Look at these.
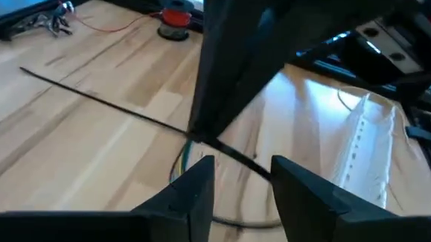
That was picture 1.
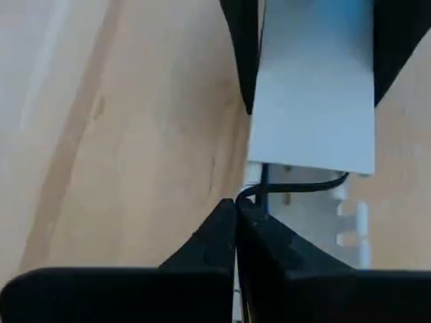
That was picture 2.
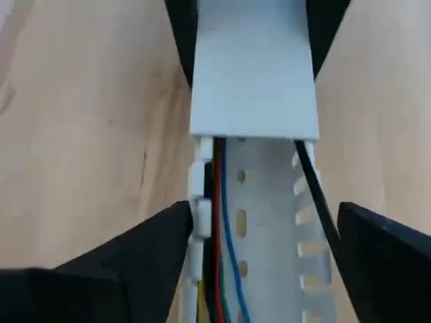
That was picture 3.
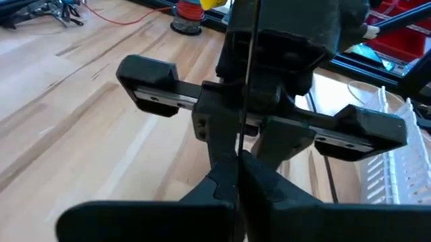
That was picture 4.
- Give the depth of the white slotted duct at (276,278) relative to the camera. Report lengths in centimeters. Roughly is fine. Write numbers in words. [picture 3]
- thirteen centimetres
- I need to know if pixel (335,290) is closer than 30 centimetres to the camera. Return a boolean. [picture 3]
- true
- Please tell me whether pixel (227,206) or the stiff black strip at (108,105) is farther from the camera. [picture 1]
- the stiff black strip at (108,105)
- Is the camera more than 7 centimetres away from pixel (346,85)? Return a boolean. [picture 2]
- true
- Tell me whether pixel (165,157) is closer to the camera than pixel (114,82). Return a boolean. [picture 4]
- true
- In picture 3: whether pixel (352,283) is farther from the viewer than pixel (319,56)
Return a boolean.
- false
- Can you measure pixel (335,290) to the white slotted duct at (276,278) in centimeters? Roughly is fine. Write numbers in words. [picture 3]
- three centimetres
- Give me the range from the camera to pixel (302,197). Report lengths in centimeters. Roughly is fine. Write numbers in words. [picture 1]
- seven centimetres
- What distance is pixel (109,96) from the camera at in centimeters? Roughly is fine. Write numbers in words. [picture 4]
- twenty-seven centimetres
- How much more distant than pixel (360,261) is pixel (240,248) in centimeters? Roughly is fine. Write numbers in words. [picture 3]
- five centimetres
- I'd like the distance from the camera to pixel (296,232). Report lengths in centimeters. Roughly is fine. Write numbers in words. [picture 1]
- eight centimetres
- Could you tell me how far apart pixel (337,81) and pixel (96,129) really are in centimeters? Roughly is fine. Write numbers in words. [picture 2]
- fourteen centimetres
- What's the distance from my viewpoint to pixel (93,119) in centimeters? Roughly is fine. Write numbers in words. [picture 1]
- thirty-two centimetres
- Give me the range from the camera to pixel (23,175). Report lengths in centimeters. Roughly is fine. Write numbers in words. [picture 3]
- fourteen centimetres
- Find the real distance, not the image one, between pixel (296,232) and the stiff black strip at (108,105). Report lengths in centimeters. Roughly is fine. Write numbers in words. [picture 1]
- thirty-two centimetres
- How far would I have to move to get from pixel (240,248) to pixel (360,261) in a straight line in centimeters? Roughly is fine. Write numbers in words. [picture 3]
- six centimetres
